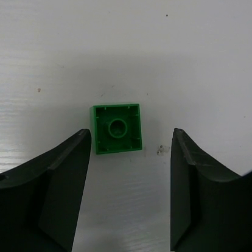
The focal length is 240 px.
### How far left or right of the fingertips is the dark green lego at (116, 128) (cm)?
Close to 0.4 cm to the left.

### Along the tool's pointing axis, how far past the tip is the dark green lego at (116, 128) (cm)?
Roughly 1.4 cm ahead of the tips.

